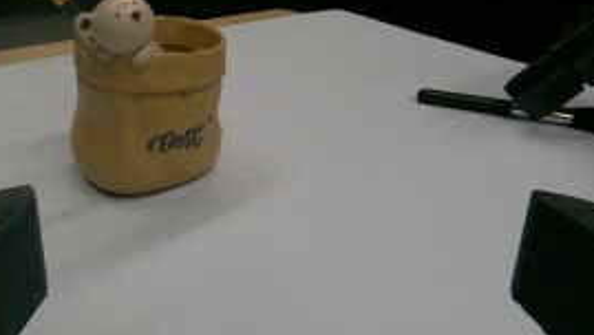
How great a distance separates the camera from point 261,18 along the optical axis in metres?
0.671

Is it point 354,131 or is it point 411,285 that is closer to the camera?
point 411,285

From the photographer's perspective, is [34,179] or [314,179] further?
[314,179]

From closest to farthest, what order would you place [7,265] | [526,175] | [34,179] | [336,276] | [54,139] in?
[7,265] → [336,276] → [34,179] → [54,139] → [526,175]

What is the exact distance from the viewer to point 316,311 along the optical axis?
20.2cm

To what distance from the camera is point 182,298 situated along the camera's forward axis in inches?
7.64

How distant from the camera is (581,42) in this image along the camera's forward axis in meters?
0.394

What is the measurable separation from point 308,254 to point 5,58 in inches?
15.13

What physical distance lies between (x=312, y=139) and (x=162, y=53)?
5.70 inches

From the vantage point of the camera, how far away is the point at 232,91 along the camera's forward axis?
39.5 cm

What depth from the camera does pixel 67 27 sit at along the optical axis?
65.14 inches

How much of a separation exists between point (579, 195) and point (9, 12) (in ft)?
5.732

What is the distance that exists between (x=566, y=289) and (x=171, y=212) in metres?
0.192

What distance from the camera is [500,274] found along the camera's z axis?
0.246m

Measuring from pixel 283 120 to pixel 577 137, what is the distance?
0.234m

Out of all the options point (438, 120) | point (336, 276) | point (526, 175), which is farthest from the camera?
point (438, 120)

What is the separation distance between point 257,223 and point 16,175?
137mm

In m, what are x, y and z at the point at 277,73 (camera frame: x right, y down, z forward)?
(-0.020, -0.086, 0.448)

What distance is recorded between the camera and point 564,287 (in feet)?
0.275

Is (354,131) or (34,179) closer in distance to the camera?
(34,179)

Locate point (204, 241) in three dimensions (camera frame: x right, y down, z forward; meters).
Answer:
(-0.045, 0.036, 0.227)

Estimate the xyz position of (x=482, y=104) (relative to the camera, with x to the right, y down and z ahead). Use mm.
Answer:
(150, -51, 420)

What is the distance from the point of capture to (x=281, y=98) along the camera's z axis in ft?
1.302
